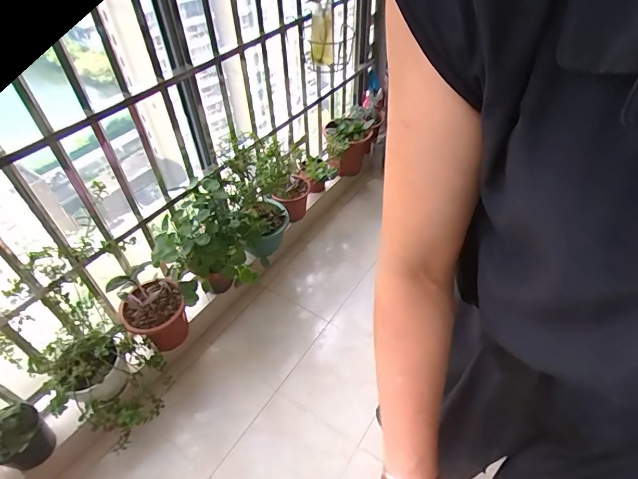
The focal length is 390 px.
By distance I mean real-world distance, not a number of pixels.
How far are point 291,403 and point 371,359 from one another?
29.2 centimetres

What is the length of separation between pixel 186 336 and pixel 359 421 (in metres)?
0.594

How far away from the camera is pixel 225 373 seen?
4.202 ft

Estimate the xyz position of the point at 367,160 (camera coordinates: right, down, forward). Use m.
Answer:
(0.241, -0.398, 1.967)

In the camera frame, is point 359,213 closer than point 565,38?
No

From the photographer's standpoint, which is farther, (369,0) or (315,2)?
(369,0)

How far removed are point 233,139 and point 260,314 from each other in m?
0.639

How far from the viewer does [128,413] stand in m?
1.028

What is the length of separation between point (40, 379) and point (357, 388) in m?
0.884

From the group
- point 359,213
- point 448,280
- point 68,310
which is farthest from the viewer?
point 359,213

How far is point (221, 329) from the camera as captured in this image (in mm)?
1367

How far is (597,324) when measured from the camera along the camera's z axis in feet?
0.703

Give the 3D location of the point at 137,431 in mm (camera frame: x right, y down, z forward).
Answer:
(-514, 545, 1113)

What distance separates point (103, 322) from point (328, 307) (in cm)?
73.9

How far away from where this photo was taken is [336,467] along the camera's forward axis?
3.566 ft

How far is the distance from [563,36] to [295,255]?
4.967ft

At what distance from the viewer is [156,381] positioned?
1145mm

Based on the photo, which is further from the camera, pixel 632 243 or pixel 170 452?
pixel 170 452

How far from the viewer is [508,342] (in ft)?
1.048

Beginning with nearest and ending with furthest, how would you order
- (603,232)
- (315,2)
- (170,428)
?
1. (603,232)
2. (170,428)
3. (315,2)

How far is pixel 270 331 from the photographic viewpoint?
4.715 ft

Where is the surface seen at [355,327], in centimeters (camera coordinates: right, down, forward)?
(12.7, 31.0, 137.7)

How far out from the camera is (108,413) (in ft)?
3.463
